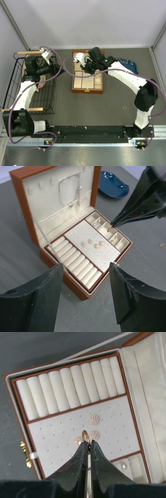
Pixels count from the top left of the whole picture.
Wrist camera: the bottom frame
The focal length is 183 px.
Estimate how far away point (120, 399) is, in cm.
27.1
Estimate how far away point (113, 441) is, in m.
0.274
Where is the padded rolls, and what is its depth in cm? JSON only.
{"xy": [67, 385], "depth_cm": 25.7}
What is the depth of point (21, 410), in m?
0.247
